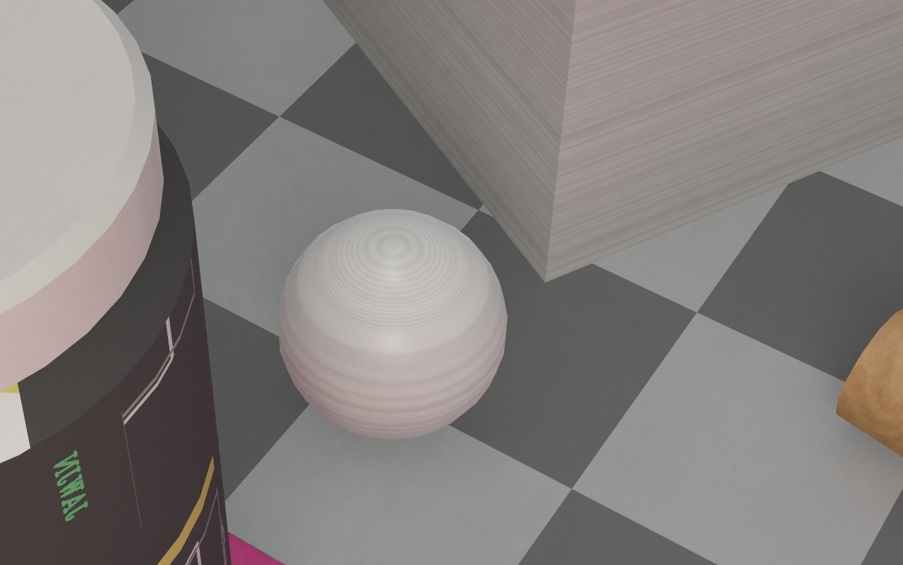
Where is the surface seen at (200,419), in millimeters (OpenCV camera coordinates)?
(-32, 17, 222)

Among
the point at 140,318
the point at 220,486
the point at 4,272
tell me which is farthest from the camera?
the point at 220,486

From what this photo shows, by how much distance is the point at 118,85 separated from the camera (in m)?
0.195

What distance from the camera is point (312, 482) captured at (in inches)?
12.98

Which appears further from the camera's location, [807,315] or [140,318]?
[807,315]

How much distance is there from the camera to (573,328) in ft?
1.171

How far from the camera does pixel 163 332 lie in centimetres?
19.9

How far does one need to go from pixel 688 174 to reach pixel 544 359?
0.166 ft

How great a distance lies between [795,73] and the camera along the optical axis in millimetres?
359

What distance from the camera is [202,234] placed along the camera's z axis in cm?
37.1

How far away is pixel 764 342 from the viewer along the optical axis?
35.6 cm

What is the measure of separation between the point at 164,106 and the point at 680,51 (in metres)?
0.125

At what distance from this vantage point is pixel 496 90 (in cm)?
35.3

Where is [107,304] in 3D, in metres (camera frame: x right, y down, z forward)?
(-0.037, 0.002, 0.190)

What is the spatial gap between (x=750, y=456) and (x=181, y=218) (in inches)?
6.40

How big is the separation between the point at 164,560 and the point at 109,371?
0.040m

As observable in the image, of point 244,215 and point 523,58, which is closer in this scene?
point 523,58

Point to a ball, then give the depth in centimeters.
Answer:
[392,324], 30.7 centimeters
